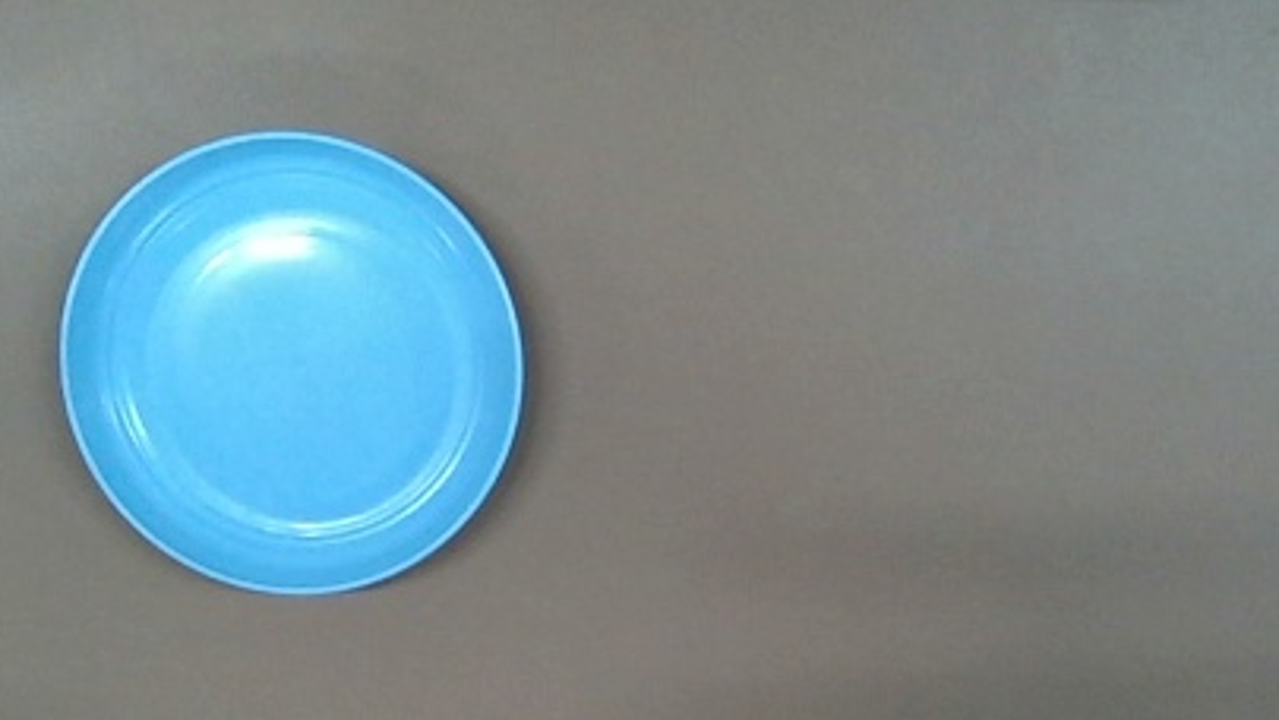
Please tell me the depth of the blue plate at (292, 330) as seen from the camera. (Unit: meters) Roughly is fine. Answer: roughly 0.54 m
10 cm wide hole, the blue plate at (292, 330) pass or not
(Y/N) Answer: N
